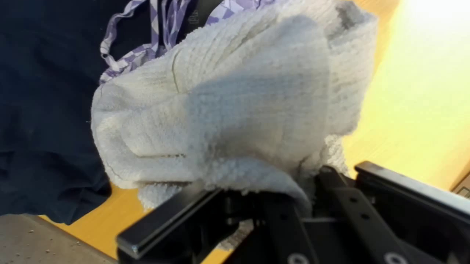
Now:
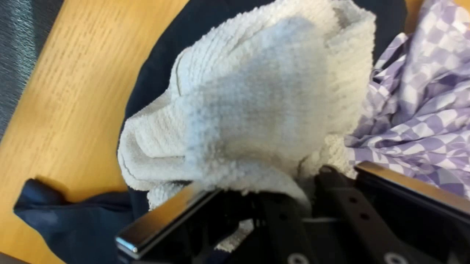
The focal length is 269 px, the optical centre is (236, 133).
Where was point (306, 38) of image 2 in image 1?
moved
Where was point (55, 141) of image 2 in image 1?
out of view
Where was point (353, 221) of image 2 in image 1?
on the gripper
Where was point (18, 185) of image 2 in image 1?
out of view
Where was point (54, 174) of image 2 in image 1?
out of view
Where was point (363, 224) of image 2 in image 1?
on the gripper
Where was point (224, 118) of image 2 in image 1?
moved
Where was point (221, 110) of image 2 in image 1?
moved
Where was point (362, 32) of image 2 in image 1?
moved
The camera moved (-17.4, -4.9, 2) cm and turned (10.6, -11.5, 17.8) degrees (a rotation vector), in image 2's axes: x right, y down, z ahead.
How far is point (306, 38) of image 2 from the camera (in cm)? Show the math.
In image 1: it moved, so can't triangulate
Depth by eye ≈ 10.9 cm
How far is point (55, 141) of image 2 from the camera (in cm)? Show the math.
In image 1: out of view, so can't triangulate
Depth by eye ≈ 25.5 cm
